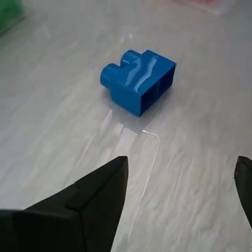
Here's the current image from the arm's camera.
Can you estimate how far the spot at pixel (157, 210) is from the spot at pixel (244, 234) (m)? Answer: 0.067 m
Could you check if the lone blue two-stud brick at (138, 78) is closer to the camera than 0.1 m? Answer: nope
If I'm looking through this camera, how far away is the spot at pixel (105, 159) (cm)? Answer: 19.9 cm
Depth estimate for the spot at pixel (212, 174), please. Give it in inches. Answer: 7.4 in
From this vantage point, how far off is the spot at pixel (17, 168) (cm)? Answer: 19.4 cm
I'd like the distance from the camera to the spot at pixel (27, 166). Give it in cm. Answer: 19.5 cm
